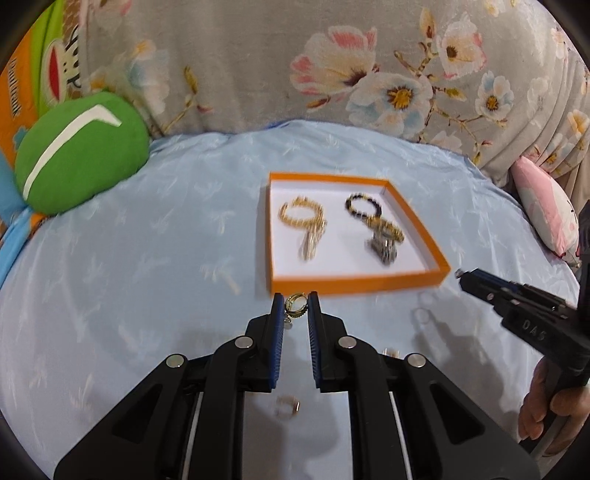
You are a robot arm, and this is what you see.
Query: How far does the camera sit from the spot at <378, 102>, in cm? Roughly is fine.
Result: 44
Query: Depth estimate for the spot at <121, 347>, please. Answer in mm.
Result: 146
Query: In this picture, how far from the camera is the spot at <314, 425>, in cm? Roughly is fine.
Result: 13
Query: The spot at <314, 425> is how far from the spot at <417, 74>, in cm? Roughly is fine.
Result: 62
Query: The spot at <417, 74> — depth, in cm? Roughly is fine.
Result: 36
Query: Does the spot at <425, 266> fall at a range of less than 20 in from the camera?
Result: yes
